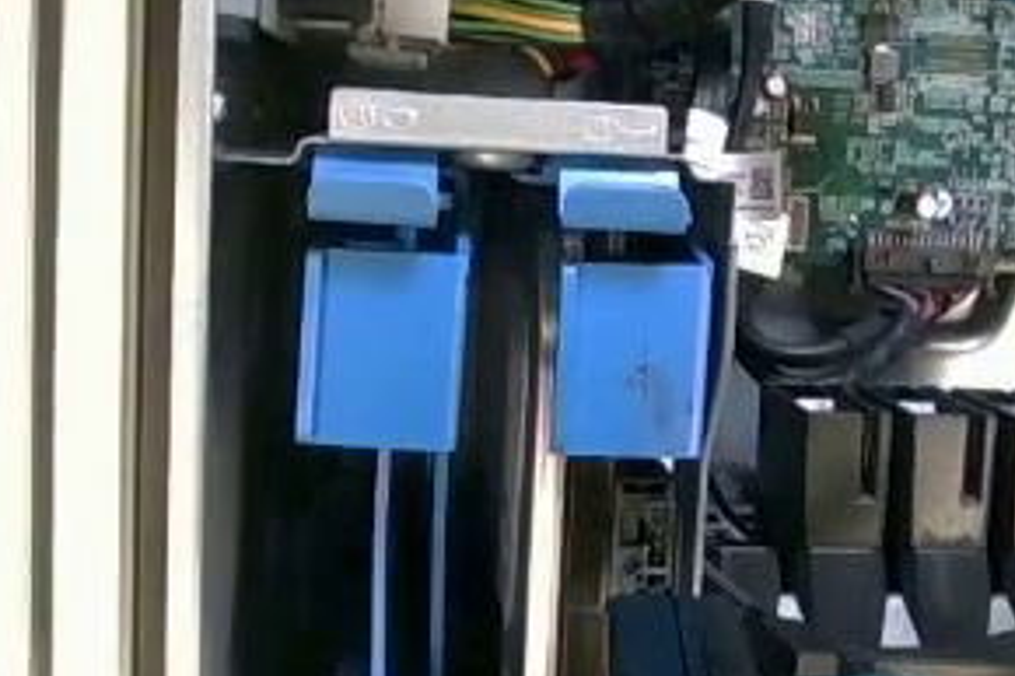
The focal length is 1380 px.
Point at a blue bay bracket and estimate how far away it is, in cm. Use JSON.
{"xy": [631, 281], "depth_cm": 18.4}
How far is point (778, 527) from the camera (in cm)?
26.9
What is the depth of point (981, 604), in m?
0.26
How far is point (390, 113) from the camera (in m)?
0.18
